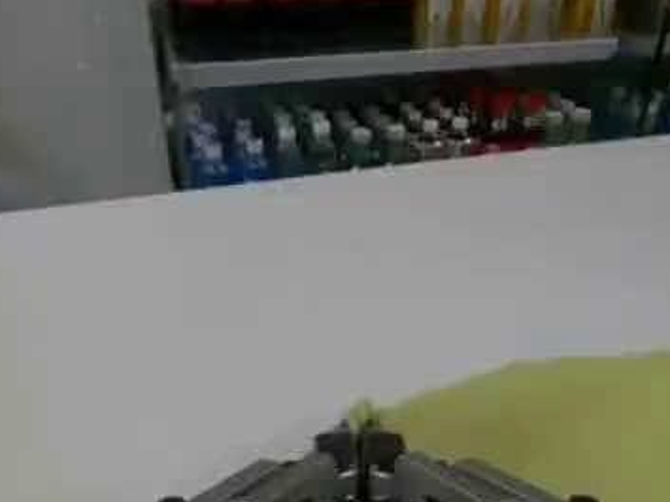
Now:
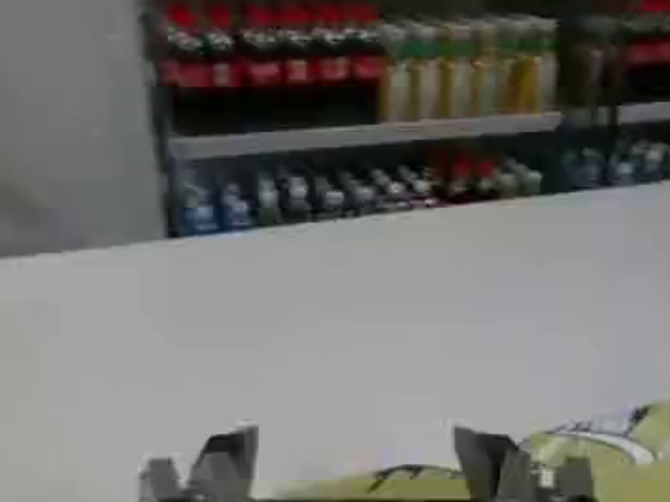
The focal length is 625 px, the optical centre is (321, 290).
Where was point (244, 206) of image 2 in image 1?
[258, 145]
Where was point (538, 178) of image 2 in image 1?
[587, 115]
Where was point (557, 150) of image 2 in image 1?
[609, 82]
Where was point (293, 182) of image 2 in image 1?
[314, 117]
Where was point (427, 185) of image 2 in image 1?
[465, 123]
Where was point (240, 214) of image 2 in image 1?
[254, 154]
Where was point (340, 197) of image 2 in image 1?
[368, 135]
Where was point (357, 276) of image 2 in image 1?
[480, 248]
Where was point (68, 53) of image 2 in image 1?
out of view
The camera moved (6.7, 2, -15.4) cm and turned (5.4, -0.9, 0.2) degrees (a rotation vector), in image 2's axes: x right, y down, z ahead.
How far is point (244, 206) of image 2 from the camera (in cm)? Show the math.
In image 1: (258, 145)
Lens distortion: small
Without the rotation = (258, 145) rotated by (-5.4, 0.9, -0.2) degrees = (269, 206)
Disparity in x = 269 - 244 = 25 px
Pixels from centre = 269 - 321 = -52 px
Depth = (focal length * move right - pixels from centre * move ahead) / disparity = (625 * 6.7 - (-52) * (-15.4)) / 25 = (4187.5 - 800.8) / 25 = 3386.7 / 25 = 135.5 cm
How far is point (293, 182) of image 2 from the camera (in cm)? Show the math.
In image 1: (314, 117)
Lens distortion: small
Without the rotation = (314, 117) rotated by (-5.4, 0.9, -0.2) degrees = (323, 179)
Disparity in x = 323 - 293 = 30 px
Pixels from centre = 323 - 321 = 2 px
Depth = (focal length * move right - pixels from centre * move ahead) / disparity = (625 * 6.7 - 2 * (-15.4)) / 30 = (4187.5 - (-30.8)) / 30 = 4218.3 / 30 = 140.6 cm
